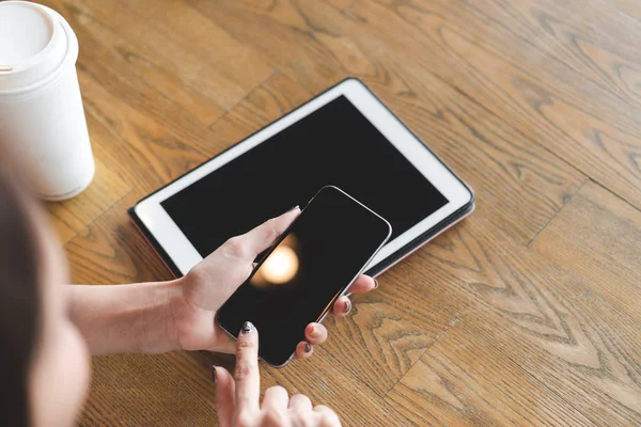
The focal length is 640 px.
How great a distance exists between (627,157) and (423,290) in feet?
1.03

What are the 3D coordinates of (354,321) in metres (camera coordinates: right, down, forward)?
(0.04, 0.12, 0.72)

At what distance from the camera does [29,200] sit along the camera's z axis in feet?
0.82

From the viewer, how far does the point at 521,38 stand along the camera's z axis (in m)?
0.87

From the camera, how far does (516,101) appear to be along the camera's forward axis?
83cm

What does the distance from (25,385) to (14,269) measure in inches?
1.8

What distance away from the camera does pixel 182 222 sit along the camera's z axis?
739mm

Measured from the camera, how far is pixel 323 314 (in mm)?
673

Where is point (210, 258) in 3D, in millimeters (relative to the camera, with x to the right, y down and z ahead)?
(-114, 47, 667)

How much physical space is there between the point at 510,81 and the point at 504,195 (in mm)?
167

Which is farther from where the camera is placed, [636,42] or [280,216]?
[636,42]

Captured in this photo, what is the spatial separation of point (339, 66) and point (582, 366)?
0.48 m

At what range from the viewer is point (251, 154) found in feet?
2.54

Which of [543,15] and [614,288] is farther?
[543,15]

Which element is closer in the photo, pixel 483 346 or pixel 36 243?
pixel 36 243

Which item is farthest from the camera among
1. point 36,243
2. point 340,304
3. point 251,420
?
point 340,304

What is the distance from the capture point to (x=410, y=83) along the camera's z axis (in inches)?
33.5

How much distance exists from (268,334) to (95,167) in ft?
1.06

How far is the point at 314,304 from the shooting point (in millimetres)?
676

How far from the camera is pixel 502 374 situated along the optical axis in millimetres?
700

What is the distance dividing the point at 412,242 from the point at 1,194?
0.54 metres

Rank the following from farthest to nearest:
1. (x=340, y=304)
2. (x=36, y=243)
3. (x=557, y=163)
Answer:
(x=557, y=163)
(x=340, y=304)
(x=36, y=243)

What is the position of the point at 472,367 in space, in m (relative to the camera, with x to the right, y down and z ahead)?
(0.17, 0.17, 0.70)
